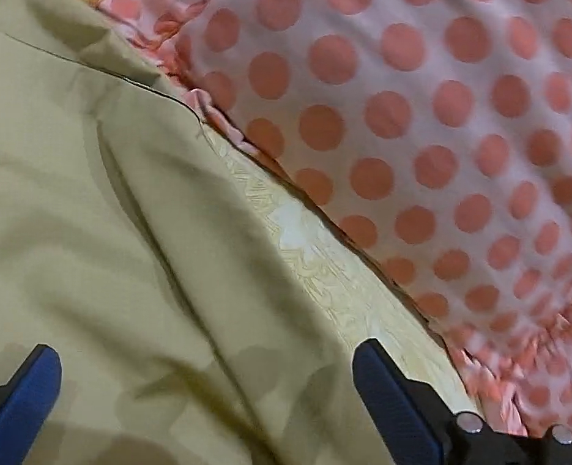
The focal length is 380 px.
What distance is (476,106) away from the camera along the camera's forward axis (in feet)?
0.66

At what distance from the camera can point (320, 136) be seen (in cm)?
22.3

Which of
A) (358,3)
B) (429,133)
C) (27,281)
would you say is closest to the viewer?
(27,281)

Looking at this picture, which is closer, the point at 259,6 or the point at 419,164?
the point at 259,6

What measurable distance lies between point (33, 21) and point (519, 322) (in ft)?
1.40

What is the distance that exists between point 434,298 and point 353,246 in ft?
0.25

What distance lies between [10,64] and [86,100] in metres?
0.05

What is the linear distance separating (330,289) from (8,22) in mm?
259

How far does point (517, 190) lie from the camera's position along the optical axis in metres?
0.22

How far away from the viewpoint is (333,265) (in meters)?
0.24

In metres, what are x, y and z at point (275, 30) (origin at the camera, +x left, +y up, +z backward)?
(0.001, 0.115, -0.195)

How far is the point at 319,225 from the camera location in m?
0.26

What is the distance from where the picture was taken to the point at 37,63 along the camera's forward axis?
0.16 m

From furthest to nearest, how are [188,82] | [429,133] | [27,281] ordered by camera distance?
[188,82] > [429,133] > [27,281]

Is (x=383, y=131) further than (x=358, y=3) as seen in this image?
Yes

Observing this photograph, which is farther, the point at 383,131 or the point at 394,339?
the point at 394,339

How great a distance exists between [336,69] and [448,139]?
7.9cm

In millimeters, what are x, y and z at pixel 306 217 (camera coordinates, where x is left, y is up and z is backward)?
(-14, 10, -251)

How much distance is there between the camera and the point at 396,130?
21.2 centimetres

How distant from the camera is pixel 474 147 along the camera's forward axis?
211 mm

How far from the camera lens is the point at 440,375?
0.903ft

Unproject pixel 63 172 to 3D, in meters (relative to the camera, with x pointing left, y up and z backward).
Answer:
(0.095, 0.027, -0.141)

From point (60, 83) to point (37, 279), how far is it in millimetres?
114
